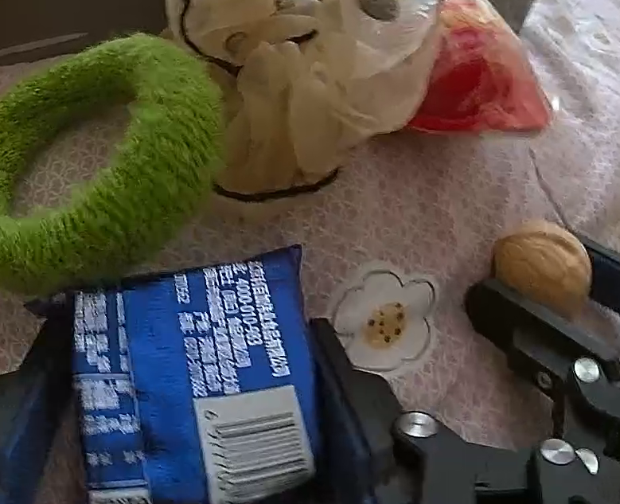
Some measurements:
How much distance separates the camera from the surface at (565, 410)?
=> 10.3cm.
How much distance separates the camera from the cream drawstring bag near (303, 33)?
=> 10.8cm.
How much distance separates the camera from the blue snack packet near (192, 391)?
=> 9.3cm.
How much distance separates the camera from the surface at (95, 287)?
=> 9.5cm.
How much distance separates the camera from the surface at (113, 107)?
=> 12.3cm.
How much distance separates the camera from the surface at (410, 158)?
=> 15.7cm.
